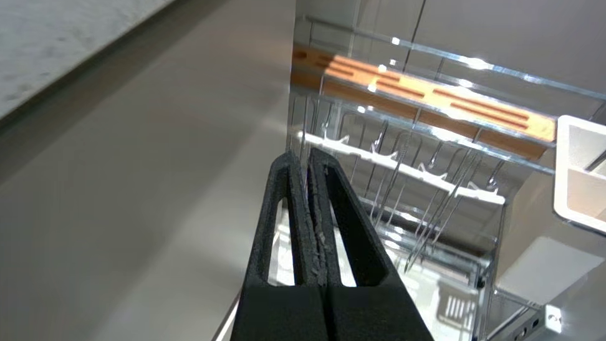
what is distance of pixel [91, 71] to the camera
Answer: Depth: 15.6cm.
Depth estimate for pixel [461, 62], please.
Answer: 66.1cm or so.
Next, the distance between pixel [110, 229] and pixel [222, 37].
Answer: Roughly 13.0cm in a straight line.
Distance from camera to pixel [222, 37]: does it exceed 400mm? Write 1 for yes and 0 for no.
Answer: 0
